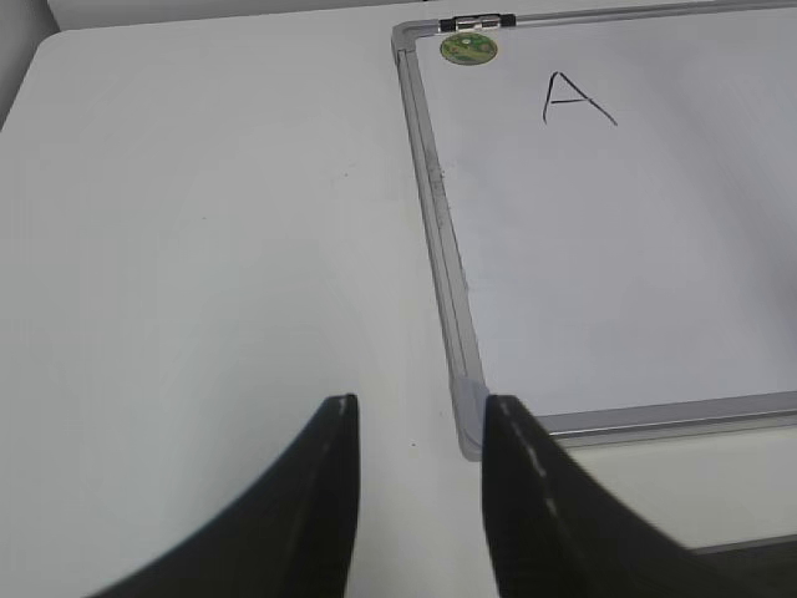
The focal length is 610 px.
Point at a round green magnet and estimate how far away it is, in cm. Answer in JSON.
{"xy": [468, 49], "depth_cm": 61.2}
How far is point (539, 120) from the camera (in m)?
0.542
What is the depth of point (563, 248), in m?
0.450
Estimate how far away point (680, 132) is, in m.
0.526
